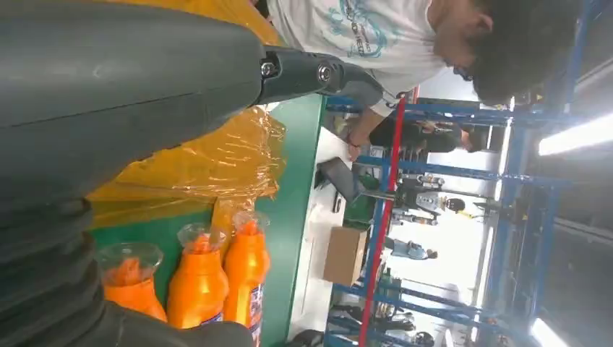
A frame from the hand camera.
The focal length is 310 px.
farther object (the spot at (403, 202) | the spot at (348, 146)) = spot at (403, 202)
